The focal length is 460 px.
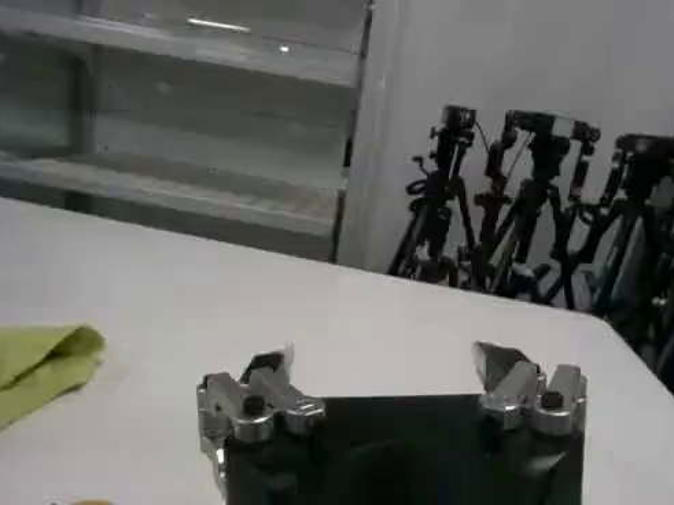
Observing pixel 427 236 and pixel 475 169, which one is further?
pixel 475 169

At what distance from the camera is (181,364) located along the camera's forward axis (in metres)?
0.384

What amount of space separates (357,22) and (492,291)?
0.891 metres

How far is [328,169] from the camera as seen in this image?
1.465 meters

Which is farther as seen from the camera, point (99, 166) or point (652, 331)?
point (99, 166)

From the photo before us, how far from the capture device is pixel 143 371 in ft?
1.205

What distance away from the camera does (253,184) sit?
1.408 meters

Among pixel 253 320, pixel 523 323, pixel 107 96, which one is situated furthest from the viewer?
pixel 107 96

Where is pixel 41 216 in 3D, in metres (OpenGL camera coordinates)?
(-0.428, 0.052, -0.699)

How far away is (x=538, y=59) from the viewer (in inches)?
57.13

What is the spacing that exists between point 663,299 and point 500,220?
1.462 ft

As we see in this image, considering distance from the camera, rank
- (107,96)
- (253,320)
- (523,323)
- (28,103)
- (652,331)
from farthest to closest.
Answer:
(107,96), (28,103), (652,331), (523,323), (253,320)

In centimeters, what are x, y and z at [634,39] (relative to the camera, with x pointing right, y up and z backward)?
(96.8, 69.4, -139.6)

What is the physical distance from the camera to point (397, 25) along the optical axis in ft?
4.791

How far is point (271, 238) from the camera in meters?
1.517

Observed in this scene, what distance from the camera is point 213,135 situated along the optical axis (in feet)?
4.912

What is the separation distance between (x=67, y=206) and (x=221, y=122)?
0.592 metres

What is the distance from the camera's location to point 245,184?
1.396 meters

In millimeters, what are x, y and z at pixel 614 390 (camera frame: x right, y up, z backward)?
(276, -137, -425)

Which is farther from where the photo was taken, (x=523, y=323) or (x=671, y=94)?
(x=671, y=94)

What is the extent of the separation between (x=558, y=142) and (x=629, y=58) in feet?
1.937

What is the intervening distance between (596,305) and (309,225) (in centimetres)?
77.7

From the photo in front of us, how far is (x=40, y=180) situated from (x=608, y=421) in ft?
4.460
